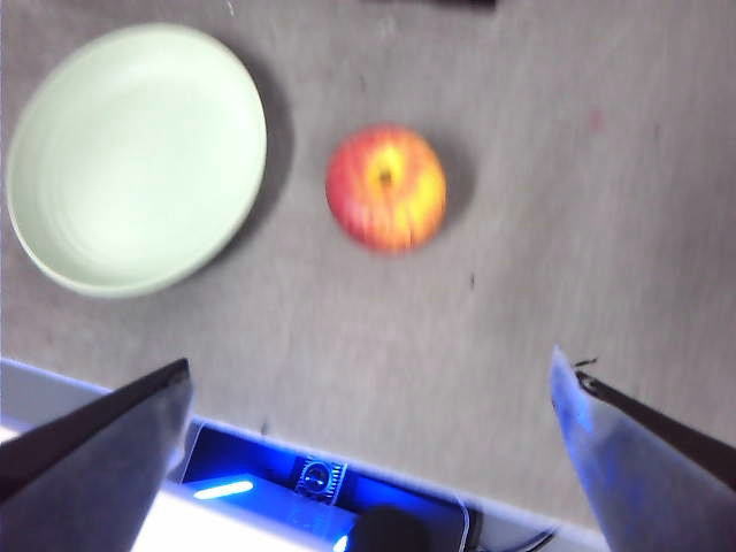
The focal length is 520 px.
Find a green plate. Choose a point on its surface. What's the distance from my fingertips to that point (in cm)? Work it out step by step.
Where the fingertips would meet: at (376, 374), depth ≈ 13.4 cm
Green plate: at (139, 155), depth ≈ 39.0 cm
Ahead = object depth - fingertip depth = 39.0 - 13.4 = 25.6 cm
Right of the fingertips ≈ -17.8 cm
Down from the fingertips ≈ -11.5 cm
Straight-line distance = sqrt(ahead^2 + right^2 + down^2) = sqrt(25.6^2 + (-17.8)^2 + (-11.5)^2) = 33.2 cm
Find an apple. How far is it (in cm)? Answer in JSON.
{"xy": [388, 188], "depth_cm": 28.8}
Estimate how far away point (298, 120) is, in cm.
37.6
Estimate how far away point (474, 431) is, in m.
0.31
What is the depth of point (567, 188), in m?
0.33
